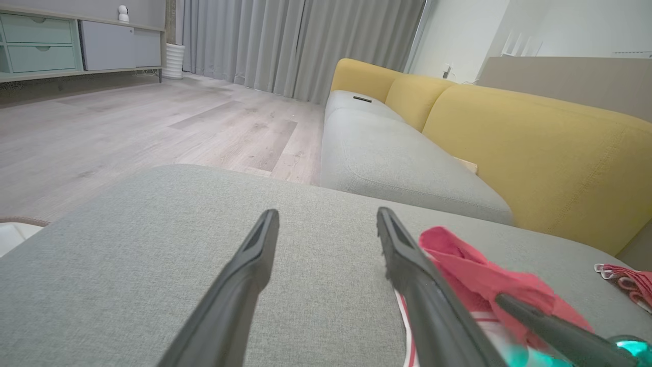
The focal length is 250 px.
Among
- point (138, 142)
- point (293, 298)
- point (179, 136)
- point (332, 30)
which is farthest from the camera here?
point (332, 30)

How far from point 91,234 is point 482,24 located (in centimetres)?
242.6

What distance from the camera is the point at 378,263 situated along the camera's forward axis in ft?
1.008

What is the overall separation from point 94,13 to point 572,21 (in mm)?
3429

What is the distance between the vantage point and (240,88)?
3.301 metres

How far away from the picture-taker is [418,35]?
3.146 metres

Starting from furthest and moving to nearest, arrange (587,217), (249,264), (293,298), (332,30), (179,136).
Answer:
(332,30) > (179,136) > (587,217) > (293,298) > (249,264)

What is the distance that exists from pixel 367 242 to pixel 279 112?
8.281 ft

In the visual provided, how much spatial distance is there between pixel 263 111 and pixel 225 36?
67.45 inches

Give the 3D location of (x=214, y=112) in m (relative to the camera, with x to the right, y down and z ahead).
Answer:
(-0.929, -0.688, 2.072)

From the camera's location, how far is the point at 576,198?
2.121ft

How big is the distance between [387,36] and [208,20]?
2406 millimetres

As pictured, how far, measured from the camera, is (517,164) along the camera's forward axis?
2.753 feet

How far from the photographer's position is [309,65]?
136.95 inches

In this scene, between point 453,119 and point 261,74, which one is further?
point 261,74

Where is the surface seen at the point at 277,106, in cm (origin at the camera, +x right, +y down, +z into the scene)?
(-55.1, -100.0, 283.3)

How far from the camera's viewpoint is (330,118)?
1572 millimetres

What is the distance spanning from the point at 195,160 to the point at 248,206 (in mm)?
1045

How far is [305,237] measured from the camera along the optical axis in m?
0.322

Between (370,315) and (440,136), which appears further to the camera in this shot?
(440,136)

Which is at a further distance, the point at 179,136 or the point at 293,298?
the point at 179,136

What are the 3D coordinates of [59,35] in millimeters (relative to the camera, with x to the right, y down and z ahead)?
(-1615, -967, 1394)

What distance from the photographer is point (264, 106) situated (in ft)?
8.780
